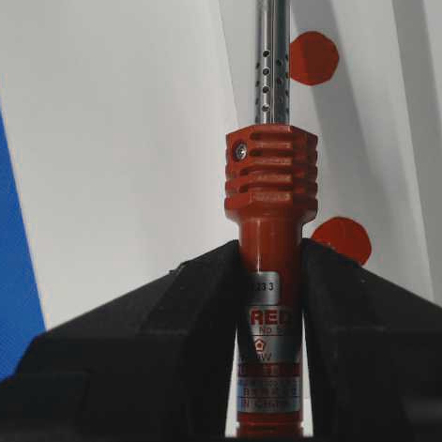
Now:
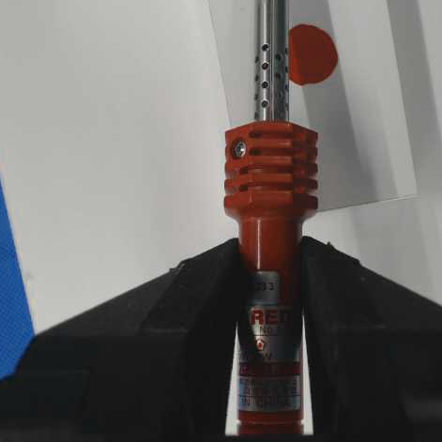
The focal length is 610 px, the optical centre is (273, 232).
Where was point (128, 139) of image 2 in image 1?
hidden
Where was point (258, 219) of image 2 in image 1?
moved
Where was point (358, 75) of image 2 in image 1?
[389, 262]
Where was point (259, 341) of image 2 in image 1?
moved
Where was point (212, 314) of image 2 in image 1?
on the gripper
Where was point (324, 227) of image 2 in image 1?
hidden
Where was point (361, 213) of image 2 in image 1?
hidden
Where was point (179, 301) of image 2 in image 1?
on the gripper
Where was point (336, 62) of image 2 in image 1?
[369, 250]
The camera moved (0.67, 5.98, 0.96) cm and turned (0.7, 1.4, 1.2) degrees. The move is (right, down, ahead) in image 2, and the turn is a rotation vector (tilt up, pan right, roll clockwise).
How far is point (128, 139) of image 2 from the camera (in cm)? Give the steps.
Same point in image 1: hidden, so can't triangulate
Depth ≈ 21.5 cm
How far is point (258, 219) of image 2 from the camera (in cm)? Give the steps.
Same point in image 1: it moved, so can't triangulate
Depth ≈ 15.1 cm
